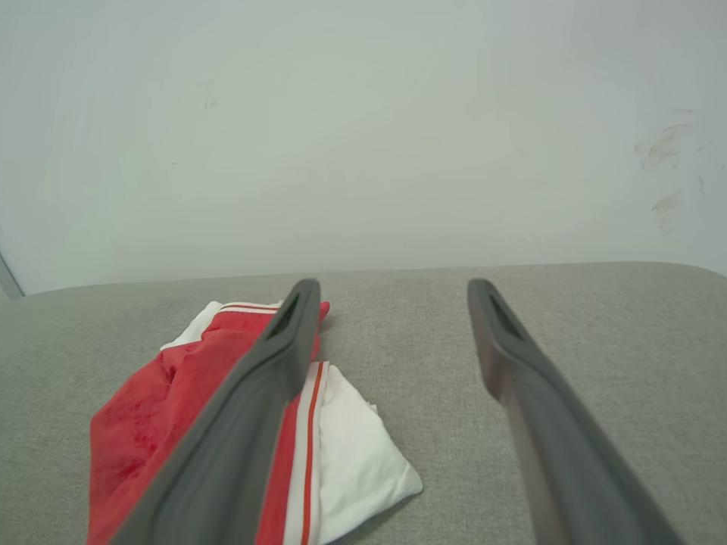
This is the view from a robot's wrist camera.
Measured from the camera, the farther of the surface at (59, 298) and the garment at (156, 424) is the surface at (59, 298).
The scene depth at the surface at (319, 156) is 65 centimeters.
The distance from the camera to the surface at (433, 51) is 55 centimeters.
In the comparison between the surface at (207, 491) and the surface at (381, 169), the closer to the camera is the surface at (207, 491).
Depth comparison of the surface at (73, 469) and the surface at (535, 235): the farther is the surface at (535, 235).
